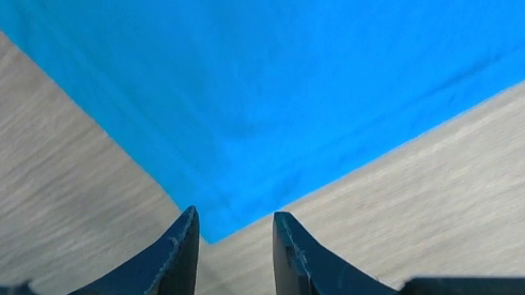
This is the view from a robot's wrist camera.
- Suppose you drive the end effector forward by 140 mm. Would you still come up short of the blue cloth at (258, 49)? (yes/no)
- no
- Need the left-right offset of the blue cloth wrt the fingertips. No need to be exact.
- The side offset from the fingertips to the blue cloth works out to 8 mm to the right.
